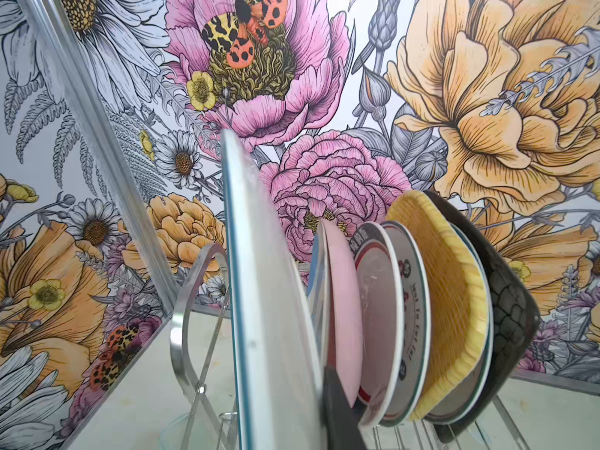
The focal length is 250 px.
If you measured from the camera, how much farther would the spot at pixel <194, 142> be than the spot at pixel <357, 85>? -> Roughly 127 mm farther from the camera.
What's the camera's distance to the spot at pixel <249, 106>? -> Maybe 468 mm.
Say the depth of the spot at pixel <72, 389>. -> Roughly 538 mm.
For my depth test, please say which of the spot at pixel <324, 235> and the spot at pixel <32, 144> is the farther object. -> Farther: the spot at pixel <32, 144>
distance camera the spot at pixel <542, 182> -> Close to 391 mm.
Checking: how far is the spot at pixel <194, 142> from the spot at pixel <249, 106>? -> That's roughly 146 mm.
